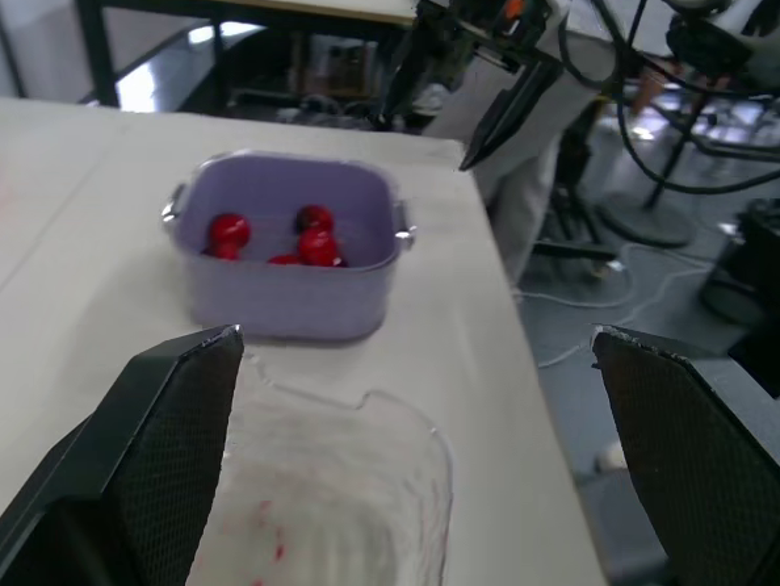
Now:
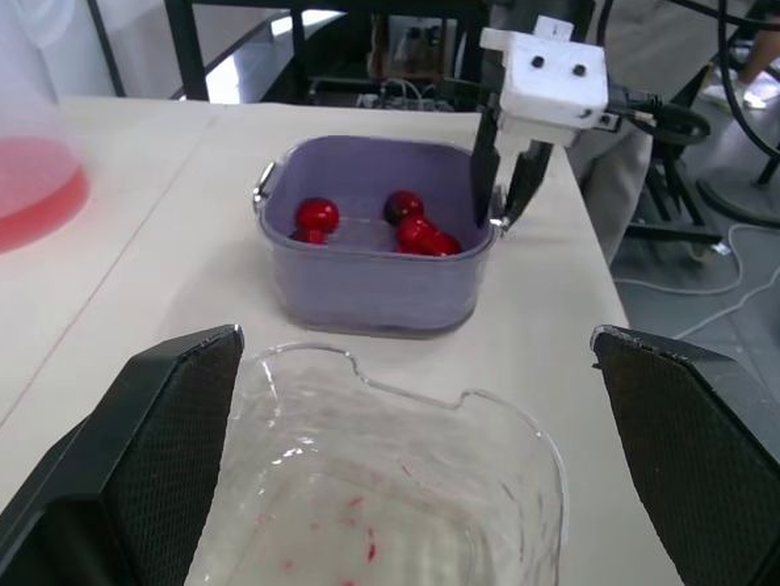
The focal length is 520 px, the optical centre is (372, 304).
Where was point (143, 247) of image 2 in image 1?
[47, 256]
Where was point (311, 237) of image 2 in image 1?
[224, 251]
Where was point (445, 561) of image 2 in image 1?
[350, 555]
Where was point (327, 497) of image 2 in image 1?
[236, 501]
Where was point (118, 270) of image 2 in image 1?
[18, 279]
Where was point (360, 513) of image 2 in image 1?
[269, 513]
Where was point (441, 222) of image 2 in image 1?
[351, 236]
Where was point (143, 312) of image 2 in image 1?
[46, 322]
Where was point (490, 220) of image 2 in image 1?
[396, 233]
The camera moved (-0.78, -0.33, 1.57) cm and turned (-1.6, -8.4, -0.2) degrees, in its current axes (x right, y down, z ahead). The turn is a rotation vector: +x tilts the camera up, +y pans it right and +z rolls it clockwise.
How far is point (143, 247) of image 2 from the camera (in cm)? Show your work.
Same point in image 1: (47, 256)
Lens distortion: small
With the camera's turn undone = (47, 256) rotated by (1.6, 8.4, 0.2) degrees = (144, 245)
Disparity in y = 245 - 247 = -2 px, too small to triangulate
Depth by eye ≈ 41.6 cm
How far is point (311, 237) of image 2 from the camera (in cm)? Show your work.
Same point in image 1: (224, 251)
Lens distortion: small
With the camera's turn undone = (224, 251) rotated by (1.6, 8.4, 0.2) degrees = (304, 238)
Disparity in x = 304 - 311 = -7 px, too small to triangulate
Depth by eye ≈ 37.8 cm
